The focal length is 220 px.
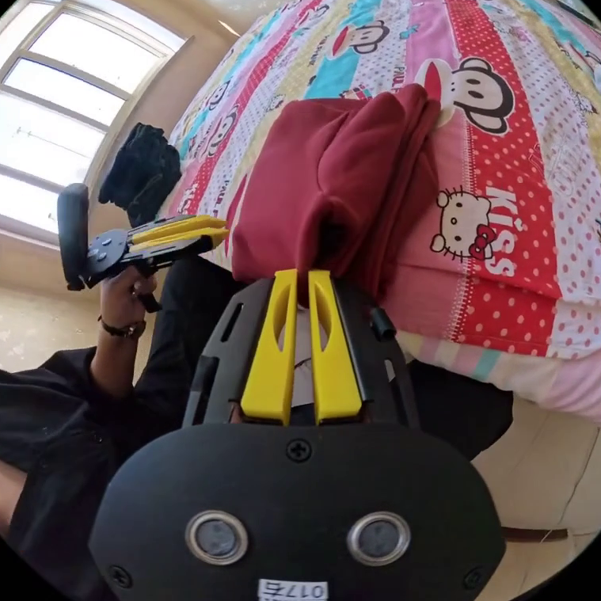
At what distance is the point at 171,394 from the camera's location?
428mm

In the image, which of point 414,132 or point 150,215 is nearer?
point 414,132

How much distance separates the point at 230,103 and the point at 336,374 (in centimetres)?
95.9

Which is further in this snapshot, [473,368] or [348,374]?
[473,368]

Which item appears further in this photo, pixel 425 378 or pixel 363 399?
pixel 425 378

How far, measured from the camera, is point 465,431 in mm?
200

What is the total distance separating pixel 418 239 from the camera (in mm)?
233

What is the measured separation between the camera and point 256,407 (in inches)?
2.46

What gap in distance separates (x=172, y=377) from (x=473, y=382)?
1.874 feet

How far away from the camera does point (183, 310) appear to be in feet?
1.763

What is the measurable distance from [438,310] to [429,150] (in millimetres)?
218

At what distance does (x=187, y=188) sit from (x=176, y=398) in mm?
633

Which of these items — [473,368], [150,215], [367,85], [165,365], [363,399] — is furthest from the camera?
[150,215]

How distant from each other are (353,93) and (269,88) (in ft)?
1.089

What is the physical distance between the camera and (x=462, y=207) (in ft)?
0.675

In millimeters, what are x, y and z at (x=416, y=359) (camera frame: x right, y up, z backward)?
(147, -78, -257)

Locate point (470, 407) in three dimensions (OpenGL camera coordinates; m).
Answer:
(0.205, -0.134, -0.205)

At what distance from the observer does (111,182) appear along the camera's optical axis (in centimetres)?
56.9

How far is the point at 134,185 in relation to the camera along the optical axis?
63.2cm

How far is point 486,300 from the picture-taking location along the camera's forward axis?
18.9 centimetres

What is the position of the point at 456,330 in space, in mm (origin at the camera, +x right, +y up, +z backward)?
(174, -37, -211)

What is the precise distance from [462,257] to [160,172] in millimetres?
969

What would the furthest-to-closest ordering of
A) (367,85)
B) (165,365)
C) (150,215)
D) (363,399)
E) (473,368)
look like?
(150,215) → (165,365) → (367,85) → (473,368) → (363,399)
